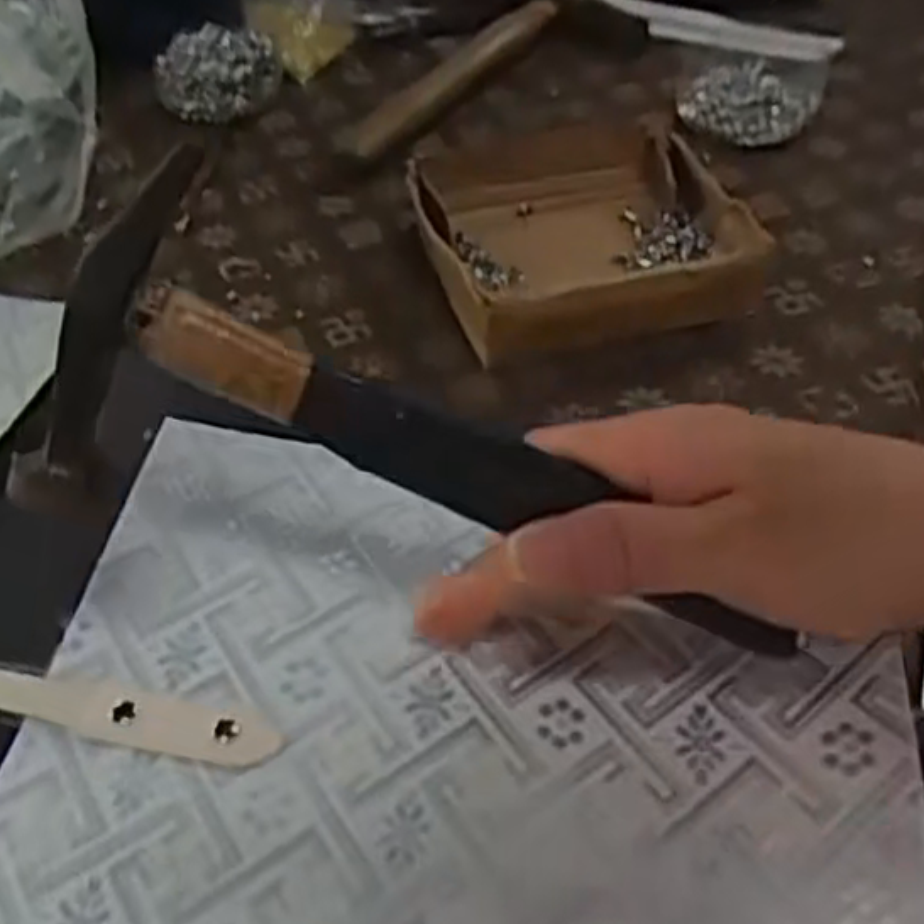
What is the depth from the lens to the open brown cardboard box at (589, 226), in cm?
55.6
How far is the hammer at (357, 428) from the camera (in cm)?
32.7
